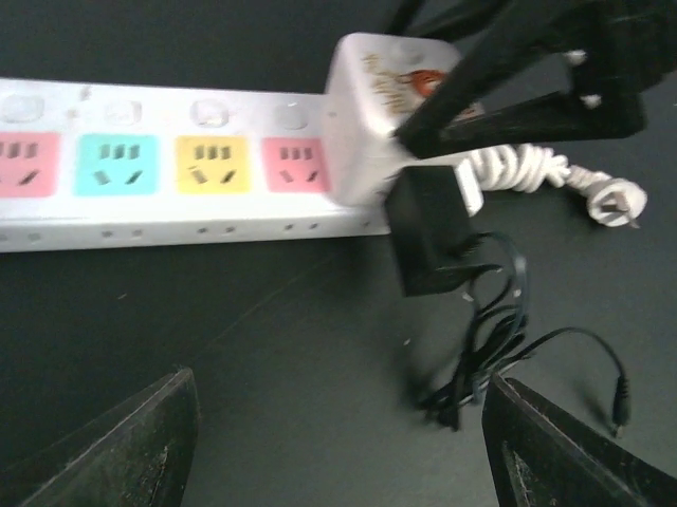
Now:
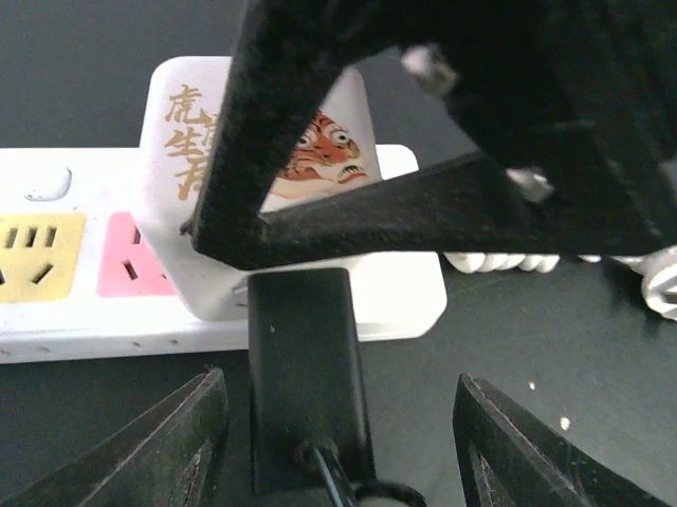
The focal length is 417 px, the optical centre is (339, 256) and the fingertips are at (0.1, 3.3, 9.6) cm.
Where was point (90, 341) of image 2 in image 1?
[263, 223]
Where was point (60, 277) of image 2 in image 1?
[241, 179]
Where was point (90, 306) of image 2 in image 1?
[264, 198]
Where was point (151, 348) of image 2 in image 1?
[294, 231]
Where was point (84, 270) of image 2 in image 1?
[255, 175]
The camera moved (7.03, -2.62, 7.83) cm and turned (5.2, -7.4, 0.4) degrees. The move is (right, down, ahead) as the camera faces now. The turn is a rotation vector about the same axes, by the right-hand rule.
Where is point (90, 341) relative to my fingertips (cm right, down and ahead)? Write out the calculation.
Same point in image 1: (263, 223)
Lens distortion: small
Corrected for the turn = (263, 223) rotated by (-5.2, 7.4, -0.4) degrees = (318, 262)
Disparity in x = 318 - 90 = 228 px
Pixels from centre = 318 - 339 = -21 px
Depth = (focal length · move right - pixels from centre · move ahead) / disparity = (417 · 7.03 - (-21) · 7.83) / 228 = (2931.51 - (-164.43)) / 228 = 3095.94 / 228 = 13.6 cm
Right of the camera = (x - centre x) · depth / focal length = (90 - 339) · 13.6 / 417 = -8.1 cm
Down from the camera = (y - centre y) · depth / focal length = (341 - 256) · 13.6 / 417 = 2.8 cm
Offset = (right, down, depth) - fingertips = (-8.1, 2.8, 13.6) - (0.1, 3.3, 9.6) = (-8.2, -0.5, 4.0) cm
Between the fingers? no
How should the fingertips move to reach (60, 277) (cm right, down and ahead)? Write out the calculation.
Same point in image 1: (241, 179)
Lens distortion: small
Corrected for the turn = (241, 179) rotated by (-5.2, 7.4, -0.4) degrees = (297, 219)
Disparity in x = 297 - 60 = 237 px
Pixels from centre = 297 - 339 = -42 px
Depth = (focal length · move right - pixels from centre · move ahead) / disparity = (417 · 7.03 - (-42) · 7.83) / 237 = (2931.51 - (-328.86)) / 237 = 3260.37 / 237 = 13.8 cm
Right of the camera ≈ -9.4 cm
Down from the camera ≈ 0.7 cm
Offset = (right, down, depth) - fingertips = (-9.4, 0.7, 13.8) - (0.1, 3.3, 9.6) = (-9.5, -2.6, 4.2) cm
Between the fingers? no
